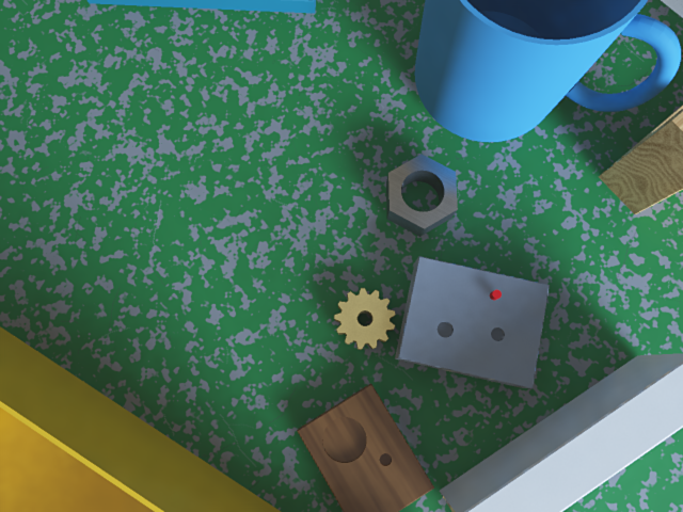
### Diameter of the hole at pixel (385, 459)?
7 mm

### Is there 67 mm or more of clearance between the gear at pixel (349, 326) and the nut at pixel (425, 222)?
no

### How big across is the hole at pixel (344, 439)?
24 mm

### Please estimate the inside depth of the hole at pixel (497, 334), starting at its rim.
4 mm

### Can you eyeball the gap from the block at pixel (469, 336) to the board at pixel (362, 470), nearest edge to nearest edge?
19 mm

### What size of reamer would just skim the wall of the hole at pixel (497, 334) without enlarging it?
7 mm

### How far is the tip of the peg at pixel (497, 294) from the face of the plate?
7 mm

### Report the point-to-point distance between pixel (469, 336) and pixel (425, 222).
67 mm

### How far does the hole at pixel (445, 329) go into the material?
4 mm

